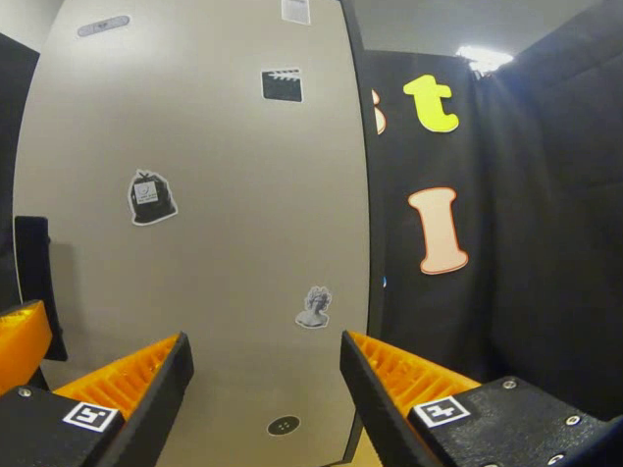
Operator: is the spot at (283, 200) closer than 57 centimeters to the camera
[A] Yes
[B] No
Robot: [A] Yes
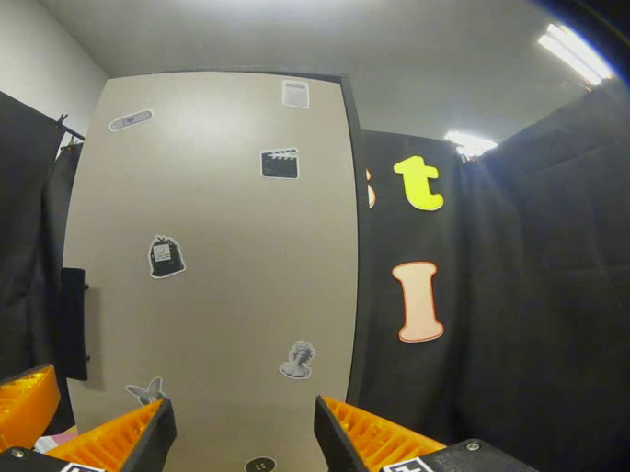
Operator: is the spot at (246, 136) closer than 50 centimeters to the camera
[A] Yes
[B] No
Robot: [A] Yes
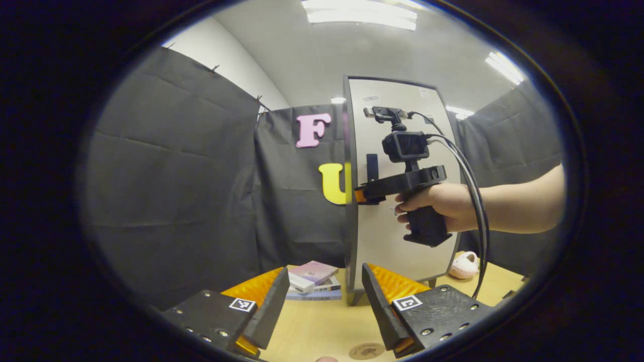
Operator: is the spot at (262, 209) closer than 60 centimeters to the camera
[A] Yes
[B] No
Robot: [B] No
